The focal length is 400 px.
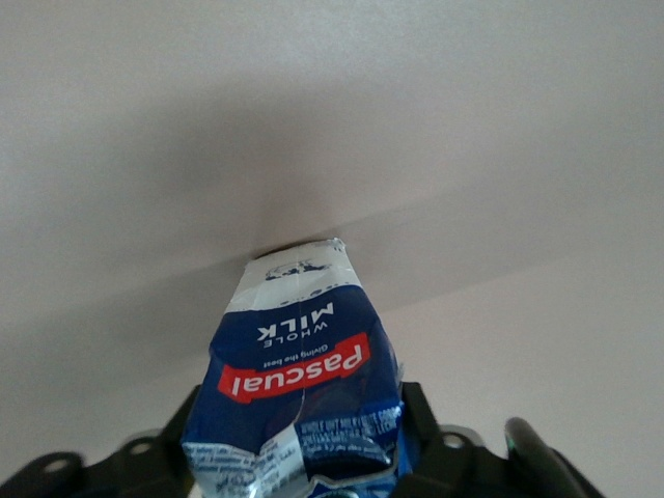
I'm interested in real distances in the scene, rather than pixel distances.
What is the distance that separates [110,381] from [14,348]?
0.244ft

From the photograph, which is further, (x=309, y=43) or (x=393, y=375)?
(x=309, y=43)

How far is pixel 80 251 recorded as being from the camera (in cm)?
28.2

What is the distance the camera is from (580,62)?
0.841 ft

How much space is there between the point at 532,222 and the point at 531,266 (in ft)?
0.12

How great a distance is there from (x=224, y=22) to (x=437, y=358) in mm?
294

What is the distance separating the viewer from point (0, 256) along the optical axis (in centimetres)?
27.9

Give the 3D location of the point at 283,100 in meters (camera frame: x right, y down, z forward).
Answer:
(-0.032, -0.095, 0.252)

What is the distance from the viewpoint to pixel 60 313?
0.30 meters

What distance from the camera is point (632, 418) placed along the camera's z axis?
392 millimetres

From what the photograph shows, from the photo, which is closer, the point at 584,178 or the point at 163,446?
the point at 163,446

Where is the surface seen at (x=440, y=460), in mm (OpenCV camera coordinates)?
(27, 54, 102)

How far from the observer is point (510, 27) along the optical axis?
24.5 centimetres

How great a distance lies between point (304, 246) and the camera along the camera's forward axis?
0.940 ft

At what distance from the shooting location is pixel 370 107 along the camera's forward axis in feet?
0.85

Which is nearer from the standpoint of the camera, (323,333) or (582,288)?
(323,333)

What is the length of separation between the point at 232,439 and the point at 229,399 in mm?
18

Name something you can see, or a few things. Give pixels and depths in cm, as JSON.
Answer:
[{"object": "milk", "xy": [299, 382], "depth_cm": 13.0}]
